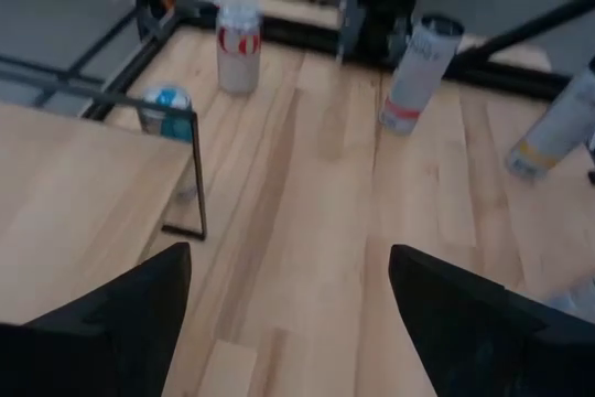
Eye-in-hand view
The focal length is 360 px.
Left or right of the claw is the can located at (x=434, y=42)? Right.
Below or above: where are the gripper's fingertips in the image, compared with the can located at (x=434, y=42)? Below.
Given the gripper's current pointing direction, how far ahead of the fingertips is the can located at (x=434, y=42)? 37.2 cm.
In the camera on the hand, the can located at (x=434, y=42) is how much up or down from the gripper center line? Up 9.1 cm.
